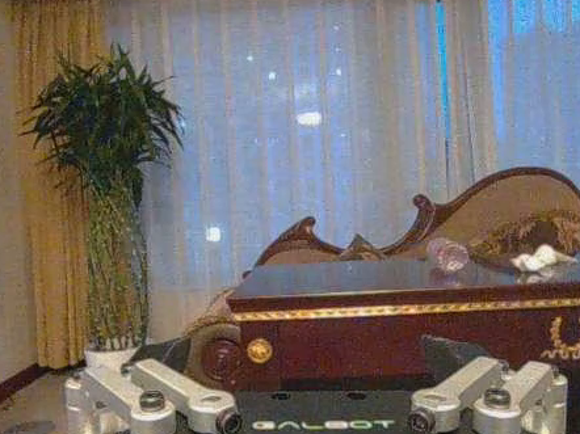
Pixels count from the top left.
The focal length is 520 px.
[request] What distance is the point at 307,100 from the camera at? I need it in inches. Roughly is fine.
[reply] 128
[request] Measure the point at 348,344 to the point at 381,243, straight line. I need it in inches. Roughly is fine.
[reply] 95
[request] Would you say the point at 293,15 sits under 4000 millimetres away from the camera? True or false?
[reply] true
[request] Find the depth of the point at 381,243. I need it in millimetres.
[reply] 3282
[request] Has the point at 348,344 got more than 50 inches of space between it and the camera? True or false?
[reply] false
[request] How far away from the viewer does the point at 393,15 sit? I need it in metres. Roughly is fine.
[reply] 3.20
